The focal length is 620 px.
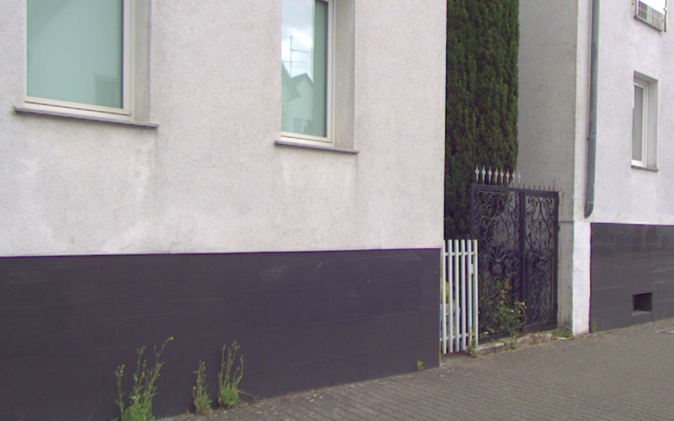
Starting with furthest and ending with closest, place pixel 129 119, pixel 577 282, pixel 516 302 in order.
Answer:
pixel 577 282 → pixel 516 302 → pixel 129 119

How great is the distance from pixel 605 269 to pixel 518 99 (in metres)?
2.74

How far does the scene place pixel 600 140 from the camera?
8430mm

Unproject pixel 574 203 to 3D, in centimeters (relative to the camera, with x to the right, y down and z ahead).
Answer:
(314, -9, 805)

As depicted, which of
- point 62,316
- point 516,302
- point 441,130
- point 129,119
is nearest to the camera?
point 62,316

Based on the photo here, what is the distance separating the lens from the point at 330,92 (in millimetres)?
5615

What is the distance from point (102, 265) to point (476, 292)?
4.11 metres

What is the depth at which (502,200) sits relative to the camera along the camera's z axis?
8.71 meters

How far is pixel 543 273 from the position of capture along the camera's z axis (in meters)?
7.94

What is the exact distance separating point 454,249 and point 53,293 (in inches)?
197

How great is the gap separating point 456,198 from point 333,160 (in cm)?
269

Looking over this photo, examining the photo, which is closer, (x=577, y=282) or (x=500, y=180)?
(x=500, y=180)

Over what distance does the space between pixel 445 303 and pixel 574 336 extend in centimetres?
205

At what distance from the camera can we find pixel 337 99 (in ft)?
18.5

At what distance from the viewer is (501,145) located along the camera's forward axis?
7.43 meters

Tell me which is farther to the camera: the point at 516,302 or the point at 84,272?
the point at 516,302

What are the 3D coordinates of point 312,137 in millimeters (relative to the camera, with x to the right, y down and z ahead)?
(-206, -614, 5469)

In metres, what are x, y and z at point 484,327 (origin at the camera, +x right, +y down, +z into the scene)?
(1.69, 1.28, 6.95)

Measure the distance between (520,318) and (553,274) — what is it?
3.36ft

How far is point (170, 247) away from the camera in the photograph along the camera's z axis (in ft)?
14.3

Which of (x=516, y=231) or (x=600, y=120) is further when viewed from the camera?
(x=600, y=120)

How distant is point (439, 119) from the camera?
751 centimetres

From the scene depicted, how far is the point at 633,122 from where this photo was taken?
8997 mm
